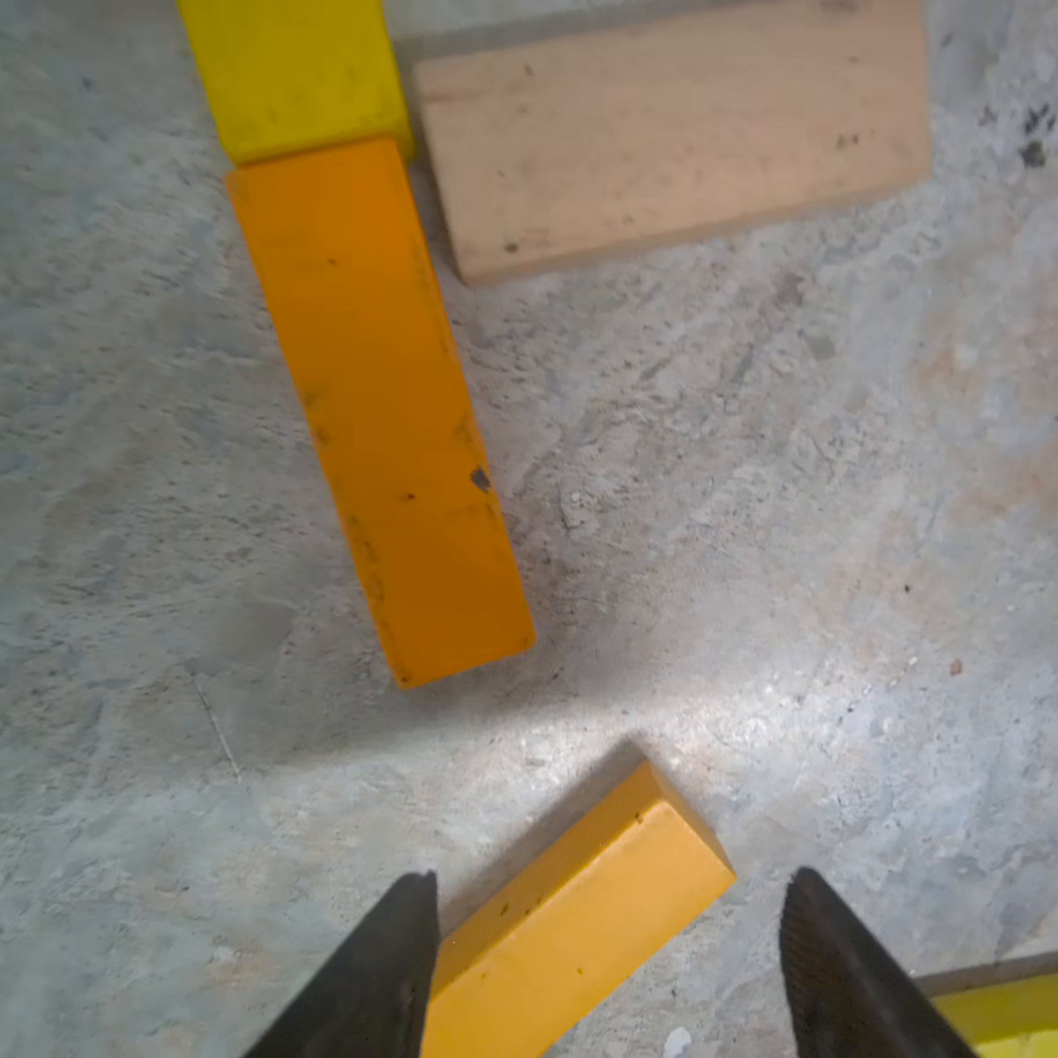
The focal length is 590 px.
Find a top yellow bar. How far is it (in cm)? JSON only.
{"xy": [296, 60], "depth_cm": 9.1}
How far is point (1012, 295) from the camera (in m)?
0.129
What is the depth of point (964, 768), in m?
0.152
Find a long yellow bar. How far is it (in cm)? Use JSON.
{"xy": [614, 890], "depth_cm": 12.7}
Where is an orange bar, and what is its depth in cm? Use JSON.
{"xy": [326, 207], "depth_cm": 9.7}
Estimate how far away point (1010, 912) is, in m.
0.164
